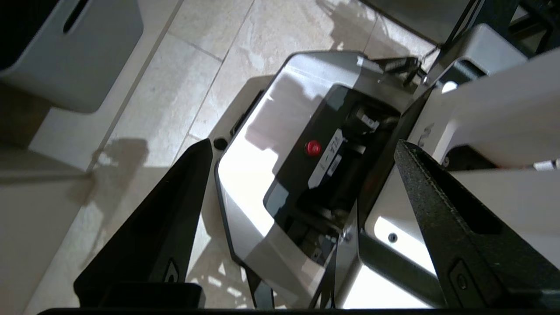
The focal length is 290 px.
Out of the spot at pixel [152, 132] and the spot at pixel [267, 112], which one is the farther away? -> the spot at pixel [152, 132]
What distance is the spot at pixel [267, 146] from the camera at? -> 467mm
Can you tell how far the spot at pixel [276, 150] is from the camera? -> 471mm
